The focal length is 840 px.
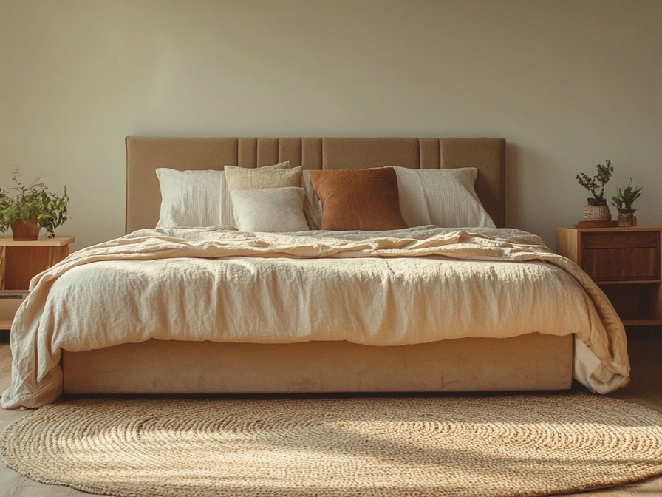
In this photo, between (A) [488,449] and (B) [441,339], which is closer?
(A) [488,449]

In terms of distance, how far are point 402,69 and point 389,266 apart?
2.13 metres

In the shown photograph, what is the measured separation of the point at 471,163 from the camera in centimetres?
460

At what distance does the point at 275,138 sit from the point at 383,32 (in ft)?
2.75

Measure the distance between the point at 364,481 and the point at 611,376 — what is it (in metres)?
1.21

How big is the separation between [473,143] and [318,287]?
87.4 inches

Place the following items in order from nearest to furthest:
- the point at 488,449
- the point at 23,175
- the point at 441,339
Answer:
the point at 488,449 < the point at 441,339 < the point at 23,175

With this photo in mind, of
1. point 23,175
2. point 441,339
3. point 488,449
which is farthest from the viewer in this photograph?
point 23,175

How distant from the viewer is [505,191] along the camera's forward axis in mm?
4711

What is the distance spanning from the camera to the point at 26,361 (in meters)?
2.59

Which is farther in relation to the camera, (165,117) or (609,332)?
(165,117)

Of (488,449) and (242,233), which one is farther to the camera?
(242,233)

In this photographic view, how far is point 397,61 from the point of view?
4.63 metres

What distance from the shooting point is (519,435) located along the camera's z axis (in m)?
2.39

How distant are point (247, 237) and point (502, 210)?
179cm

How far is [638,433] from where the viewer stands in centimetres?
241

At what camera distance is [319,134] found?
4.60 m

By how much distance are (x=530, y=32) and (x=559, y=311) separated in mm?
2408

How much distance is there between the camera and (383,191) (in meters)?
4.13

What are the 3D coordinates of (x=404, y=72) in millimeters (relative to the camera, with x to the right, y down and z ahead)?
(402, -970, 4634)

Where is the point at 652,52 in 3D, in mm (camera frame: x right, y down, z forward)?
(1775, -1080, 4714)

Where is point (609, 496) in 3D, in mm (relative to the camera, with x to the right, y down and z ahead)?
(633, 564, 1935)

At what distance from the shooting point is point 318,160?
4.52 m
